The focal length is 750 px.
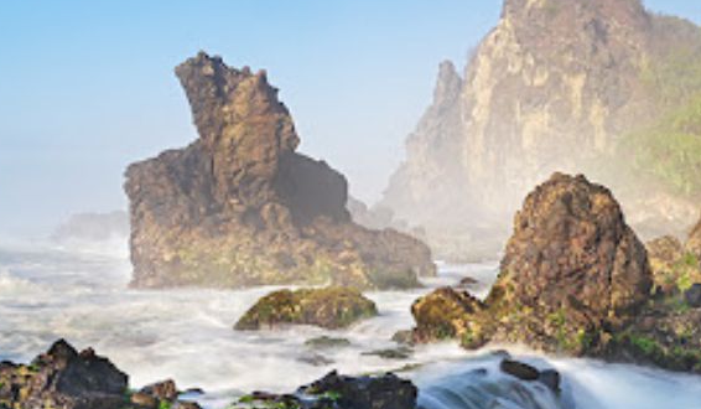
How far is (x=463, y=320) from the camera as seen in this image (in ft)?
57.7

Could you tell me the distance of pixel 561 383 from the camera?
13.5m

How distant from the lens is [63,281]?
145ft

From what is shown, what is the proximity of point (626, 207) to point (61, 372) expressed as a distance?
242 feet

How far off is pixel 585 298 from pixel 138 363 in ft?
36.1

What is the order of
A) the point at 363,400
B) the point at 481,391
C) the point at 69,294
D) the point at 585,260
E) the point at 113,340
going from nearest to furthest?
the point at 363,400 < the point at 481,391 < the point at 585,260 < the point at 113,340 < the point at 69,294

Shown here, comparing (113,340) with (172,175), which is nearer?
(113,340)

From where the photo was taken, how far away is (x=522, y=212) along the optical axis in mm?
18543

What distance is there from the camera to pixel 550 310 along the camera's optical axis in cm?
1669

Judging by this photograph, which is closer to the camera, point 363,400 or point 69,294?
point 363,400

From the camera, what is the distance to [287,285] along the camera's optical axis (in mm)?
37879

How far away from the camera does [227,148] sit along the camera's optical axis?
42.6 m

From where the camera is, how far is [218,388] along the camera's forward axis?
16044mm

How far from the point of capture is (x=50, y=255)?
2815 inches

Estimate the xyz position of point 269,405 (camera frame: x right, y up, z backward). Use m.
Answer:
(-0.87, -2.24, -8.47)

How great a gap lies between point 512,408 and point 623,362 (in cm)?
535

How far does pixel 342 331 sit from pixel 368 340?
1.68 m

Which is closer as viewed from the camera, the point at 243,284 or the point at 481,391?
the point at 481,391

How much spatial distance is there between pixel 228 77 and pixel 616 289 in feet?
102

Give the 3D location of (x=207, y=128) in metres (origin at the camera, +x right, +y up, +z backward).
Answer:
(-7.75, 4.20, -43.18)

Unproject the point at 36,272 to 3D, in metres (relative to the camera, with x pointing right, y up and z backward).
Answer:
(-20.39, -4.51, -52.49)

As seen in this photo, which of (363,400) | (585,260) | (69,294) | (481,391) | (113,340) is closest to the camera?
(363,400)

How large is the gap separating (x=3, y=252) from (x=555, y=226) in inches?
2878
